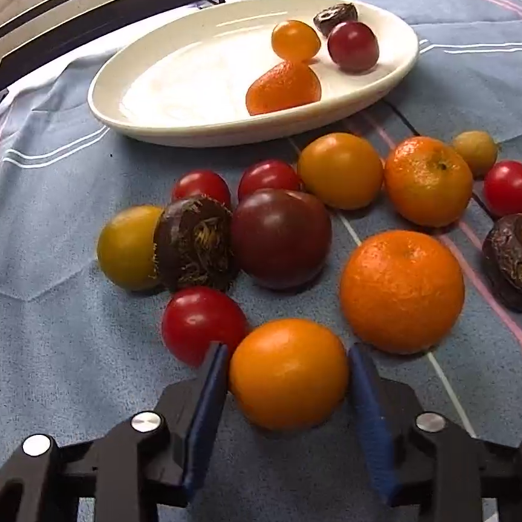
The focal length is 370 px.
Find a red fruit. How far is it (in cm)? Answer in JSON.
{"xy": [353, 46], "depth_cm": 22.9}
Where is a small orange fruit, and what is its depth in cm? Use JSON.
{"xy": [288, 374], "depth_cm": 10.2}
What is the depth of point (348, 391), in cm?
11.8
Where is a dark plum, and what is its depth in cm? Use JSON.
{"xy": [282, 238], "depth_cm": 13.7}
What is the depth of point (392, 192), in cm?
16.1
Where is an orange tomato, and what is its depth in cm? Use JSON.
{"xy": [296, 40], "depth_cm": 25.8}
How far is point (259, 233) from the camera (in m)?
0.137
